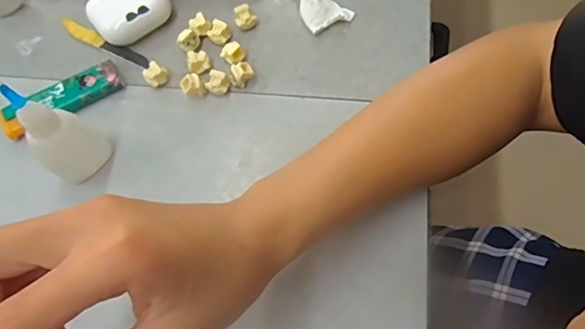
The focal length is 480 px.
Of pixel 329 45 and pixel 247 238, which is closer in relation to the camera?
pixel 247 238

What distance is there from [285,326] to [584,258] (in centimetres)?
36.4

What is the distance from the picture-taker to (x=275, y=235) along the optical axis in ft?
0.750

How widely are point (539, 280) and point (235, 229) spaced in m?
0.351

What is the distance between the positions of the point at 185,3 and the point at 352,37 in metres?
0.131

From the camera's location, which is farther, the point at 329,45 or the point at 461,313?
the point at 461,313

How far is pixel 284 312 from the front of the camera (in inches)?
11.13

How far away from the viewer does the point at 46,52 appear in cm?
36.9

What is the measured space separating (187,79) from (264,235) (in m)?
0.156

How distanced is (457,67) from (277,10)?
0.161 meters

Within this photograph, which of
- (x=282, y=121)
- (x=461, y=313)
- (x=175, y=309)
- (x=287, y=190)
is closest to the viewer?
(x=175, y=309)

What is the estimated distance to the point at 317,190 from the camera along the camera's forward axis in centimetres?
24.6

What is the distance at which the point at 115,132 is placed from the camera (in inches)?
13.44

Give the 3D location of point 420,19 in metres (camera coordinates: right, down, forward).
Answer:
(0.097, -0.110, 0.354)

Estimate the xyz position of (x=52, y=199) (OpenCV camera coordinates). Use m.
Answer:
(-0.149, 0.022, 0.320)

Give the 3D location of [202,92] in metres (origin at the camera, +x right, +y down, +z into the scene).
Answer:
(-0.060, -0.050, 0.339)

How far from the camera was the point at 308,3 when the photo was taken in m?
0.356

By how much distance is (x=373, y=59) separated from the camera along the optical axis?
1.131 ft

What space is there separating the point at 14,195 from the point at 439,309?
1.193 ft

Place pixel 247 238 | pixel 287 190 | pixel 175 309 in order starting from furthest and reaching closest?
pixel 287 190
pixel 247 238
pixel 175 309

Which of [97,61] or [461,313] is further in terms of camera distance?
[461,313]

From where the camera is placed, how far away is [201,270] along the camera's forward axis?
0.201 meters

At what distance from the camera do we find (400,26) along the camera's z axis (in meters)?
0.355
